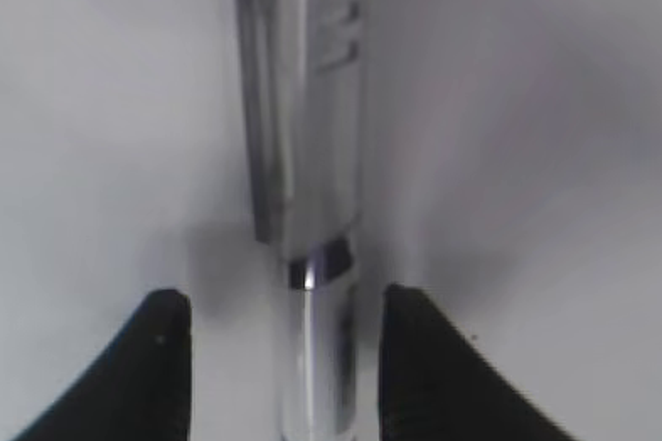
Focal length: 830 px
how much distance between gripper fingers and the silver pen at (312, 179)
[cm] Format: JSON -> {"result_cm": 3.1}
